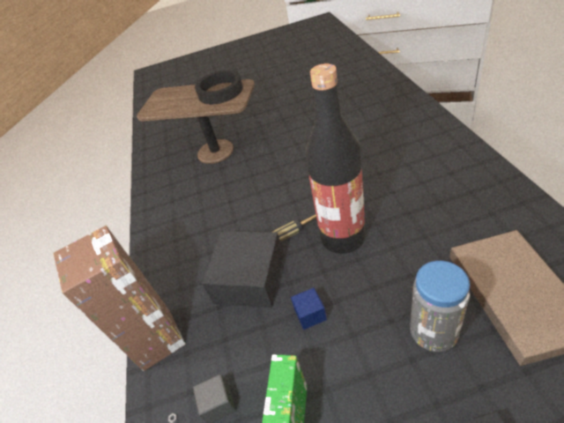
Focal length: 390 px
Looking through the camera, the jar near 439,305 is about 0.434 m away.
Judging by eye, the cube near 308,308 is 0.547 m from the camera.
Between the spot at pixel 148,79 and the bottle near 335,168, the more distant from the lens is the spot at pixel 148,79.
From the viewpoint of this photo, the box near 117,297 is 0.469 m away.
Of the two, the spot at pixel 545,100 and the spot at pixel 164,101, the one nearest the camera is the spot at pixel 164,101.
Compared with the spot at pixel 512,119, the spot at pixel 526,56 is farther from the lens by 0.351 m.
From the lens, the spot at pixel 557,352 is about 0.471 m away.
